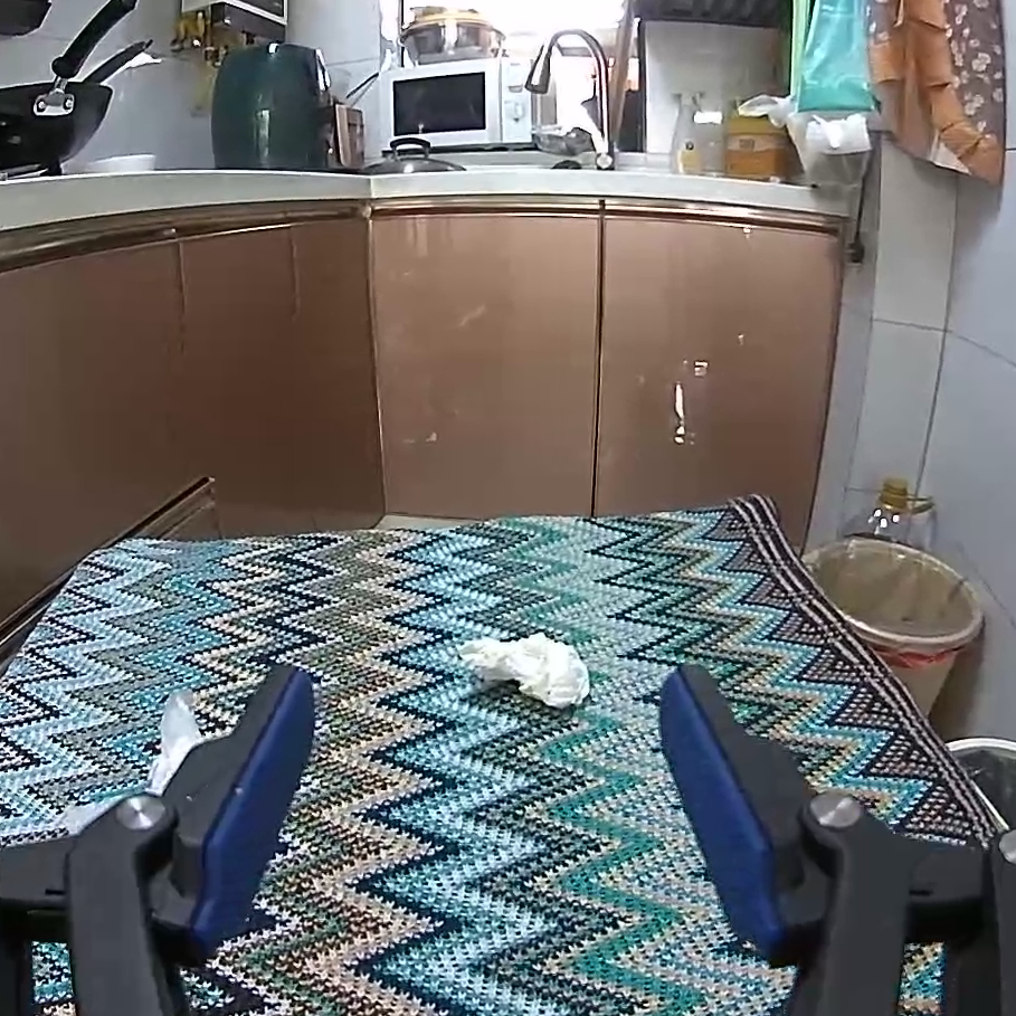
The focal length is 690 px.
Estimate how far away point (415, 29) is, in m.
1.584
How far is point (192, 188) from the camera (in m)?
0.703
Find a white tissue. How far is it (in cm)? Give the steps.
Position in the image: (543, 668)
Edges: (469, 641), (588, 686)
Span in pixels = √((588 − 469)² + (686 − 641)²) = 127 px
Physical span ≈ 7.4 cm
Depth = focal length × physical span ÷ span in pixels = 690 × 7.4 ÷ 127 = 40.2 cm
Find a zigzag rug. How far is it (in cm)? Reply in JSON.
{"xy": [487, 976], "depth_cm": 22.7}
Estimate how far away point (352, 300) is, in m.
1.229
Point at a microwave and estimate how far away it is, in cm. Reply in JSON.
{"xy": [456, 103], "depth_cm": 158.8}
